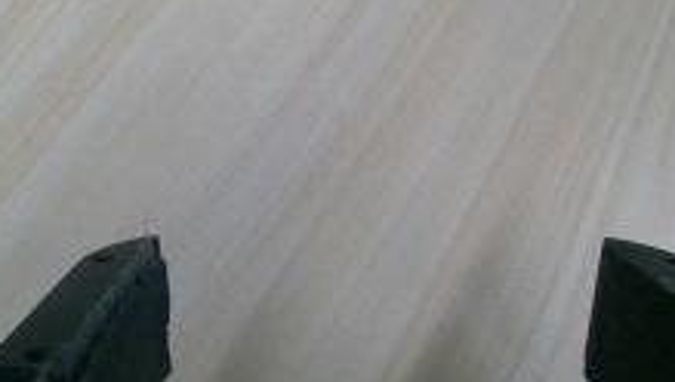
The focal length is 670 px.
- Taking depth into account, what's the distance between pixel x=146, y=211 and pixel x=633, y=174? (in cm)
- About 10.2 cm, straight-line.
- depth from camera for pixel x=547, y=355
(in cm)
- 12.8 cm.
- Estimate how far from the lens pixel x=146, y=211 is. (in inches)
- 5.3 in or so.
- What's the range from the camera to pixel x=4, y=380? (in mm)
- Looks like 62 mm.
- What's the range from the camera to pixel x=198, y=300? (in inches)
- I'd estimate 5.0 in.
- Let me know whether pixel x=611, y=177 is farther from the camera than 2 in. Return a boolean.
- true
